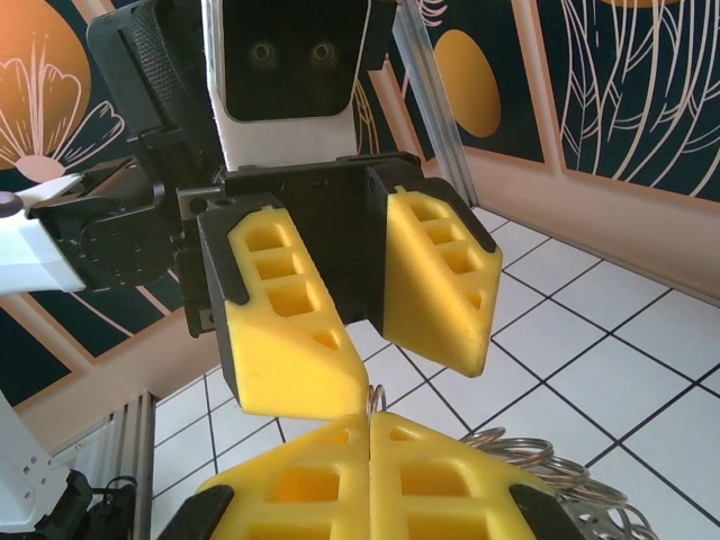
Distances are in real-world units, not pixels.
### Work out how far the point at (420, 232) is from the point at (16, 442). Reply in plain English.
I get 50.3 cm.

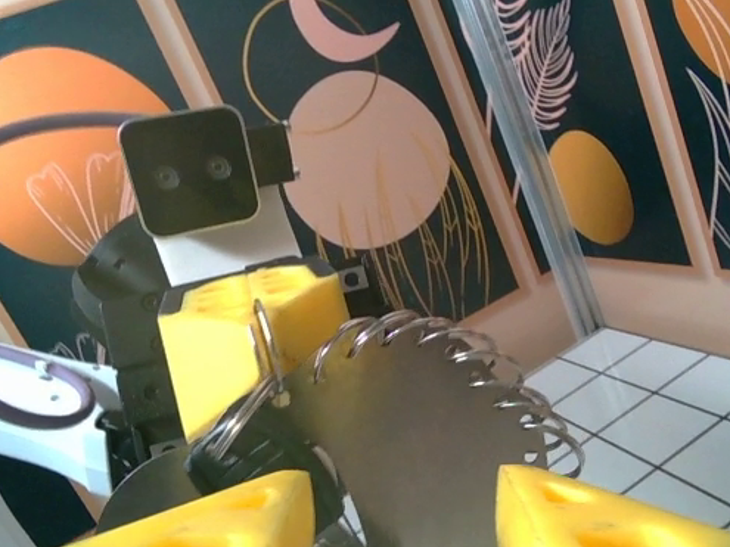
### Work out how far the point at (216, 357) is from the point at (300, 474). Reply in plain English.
I get 6.4 cm.

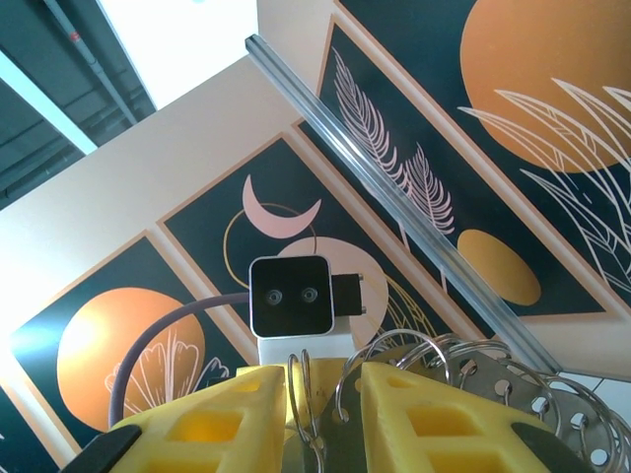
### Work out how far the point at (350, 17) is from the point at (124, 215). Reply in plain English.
I get 55.0 cm.

